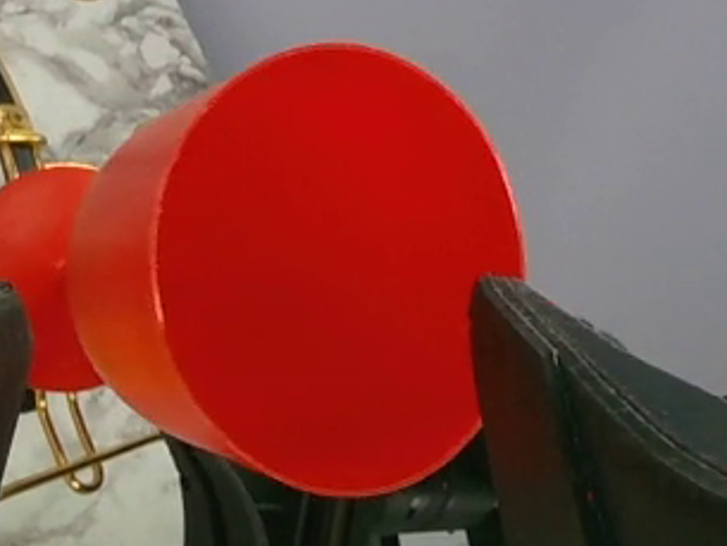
Is distance camera to pixel (x=394, y=239) smaller than 40 cm?
Yes

Distance between pixel (x=227, y=10) and pixel (x=301, y=358) please
approx 88.0 cm

what is distance of pixel (x=46, y=368) to the camera
29.7 cm.

Check whether pixel (x=511, y=408) lies at a greater depth than pixel (x=301, y=358).
No

Check whether pixel (x=227, y=10) lies at a greater depth than pixel (x=699, y=244).
Yes

What depth would a depth sensor at the camera report for pixel (x=506, y=113)?
Pixel (x=506, y=113) sits about 89.7 cm away.

